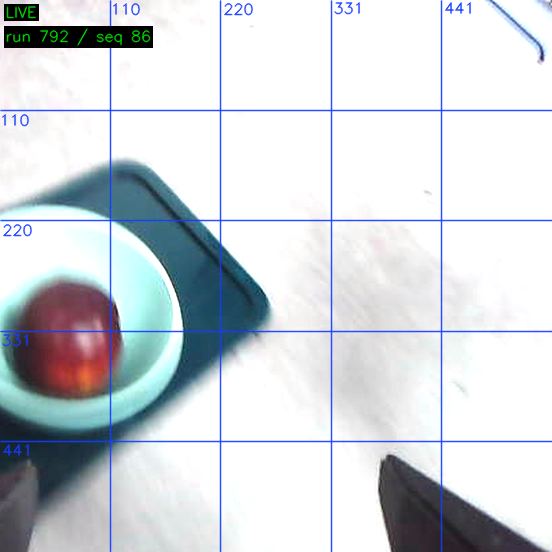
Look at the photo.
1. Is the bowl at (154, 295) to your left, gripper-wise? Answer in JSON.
{"value": true}
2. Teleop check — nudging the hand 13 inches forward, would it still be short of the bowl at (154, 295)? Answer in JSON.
{"value": false}
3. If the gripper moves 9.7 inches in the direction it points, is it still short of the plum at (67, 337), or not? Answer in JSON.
{"value": false}
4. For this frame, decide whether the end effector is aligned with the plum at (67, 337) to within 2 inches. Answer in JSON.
{"value": false}
